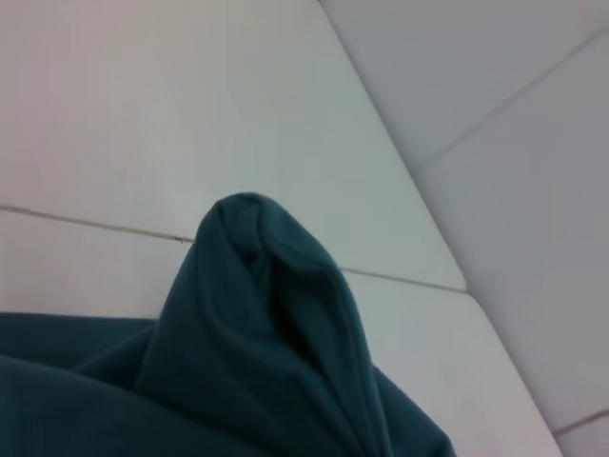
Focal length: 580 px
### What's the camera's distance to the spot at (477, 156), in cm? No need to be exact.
about 75cm

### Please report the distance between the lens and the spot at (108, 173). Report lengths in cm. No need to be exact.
about 37cm

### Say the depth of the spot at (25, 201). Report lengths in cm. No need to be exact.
about 31cm

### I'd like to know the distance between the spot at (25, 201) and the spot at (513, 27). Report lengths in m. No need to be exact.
about 0.64m

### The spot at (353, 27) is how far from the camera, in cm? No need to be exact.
about 91cm

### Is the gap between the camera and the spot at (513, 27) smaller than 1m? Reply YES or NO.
YES

